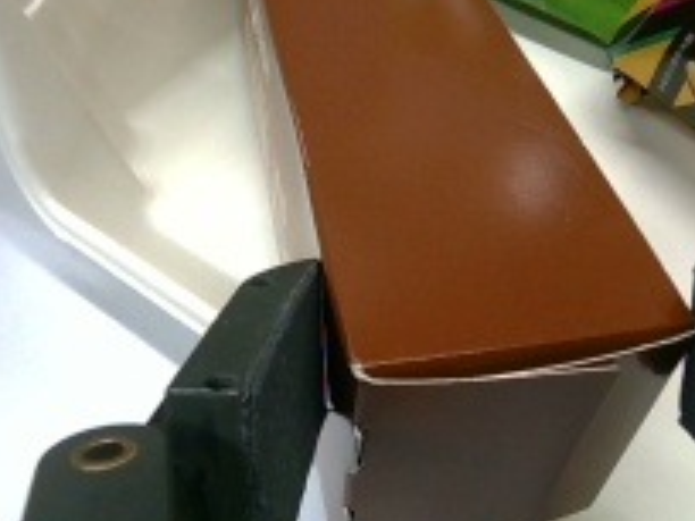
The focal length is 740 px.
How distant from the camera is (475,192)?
0.100 m

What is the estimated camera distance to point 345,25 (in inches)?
5.92

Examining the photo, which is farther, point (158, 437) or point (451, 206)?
point (451, 206)

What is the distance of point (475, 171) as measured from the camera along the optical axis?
0.345 feet

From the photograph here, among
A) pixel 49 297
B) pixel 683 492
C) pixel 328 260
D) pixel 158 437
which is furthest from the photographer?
pixel 49 297

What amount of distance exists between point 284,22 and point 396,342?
0.300 feet

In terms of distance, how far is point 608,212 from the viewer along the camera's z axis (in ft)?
0.318

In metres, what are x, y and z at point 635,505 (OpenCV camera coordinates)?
(0.062, 0.053, 0.152)

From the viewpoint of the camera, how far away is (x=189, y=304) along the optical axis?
0.554 feet

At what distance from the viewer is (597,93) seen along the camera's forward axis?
225 mm

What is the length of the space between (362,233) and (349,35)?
6.6 cm

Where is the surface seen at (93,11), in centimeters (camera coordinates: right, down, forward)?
(-6.8, -6.8, 21.2)

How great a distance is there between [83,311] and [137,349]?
20mm

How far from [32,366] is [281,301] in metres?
0.128

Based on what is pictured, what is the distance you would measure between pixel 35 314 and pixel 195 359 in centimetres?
14.0

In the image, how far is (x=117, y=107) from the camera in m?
0.228

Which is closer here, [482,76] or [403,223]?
[403,223]

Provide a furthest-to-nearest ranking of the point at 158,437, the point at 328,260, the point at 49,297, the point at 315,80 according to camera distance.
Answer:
the point at 49,297
the point at 315,80
the point at 328,260
the point at 158,437

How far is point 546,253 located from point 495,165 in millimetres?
20

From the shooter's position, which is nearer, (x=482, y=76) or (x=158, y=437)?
(x=158, y=437)

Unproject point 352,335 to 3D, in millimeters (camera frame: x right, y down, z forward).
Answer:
(1, 8, 84)

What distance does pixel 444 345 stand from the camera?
82mm

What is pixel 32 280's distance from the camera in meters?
0.209
